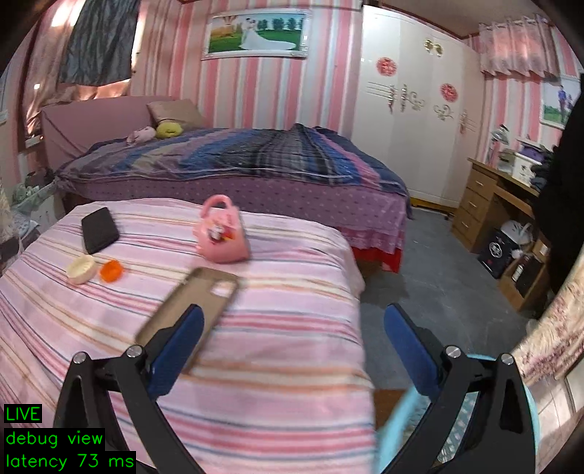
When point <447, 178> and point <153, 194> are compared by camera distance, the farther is point <447, 178>.
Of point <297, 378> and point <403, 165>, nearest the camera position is point <297, 378>.
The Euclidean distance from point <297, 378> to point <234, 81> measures 298 cm.
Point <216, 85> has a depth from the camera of 222 cm.
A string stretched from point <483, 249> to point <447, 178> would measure 104 cm.
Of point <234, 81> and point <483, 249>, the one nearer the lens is point <483, 249>.
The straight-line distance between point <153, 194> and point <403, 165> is 218 cm.
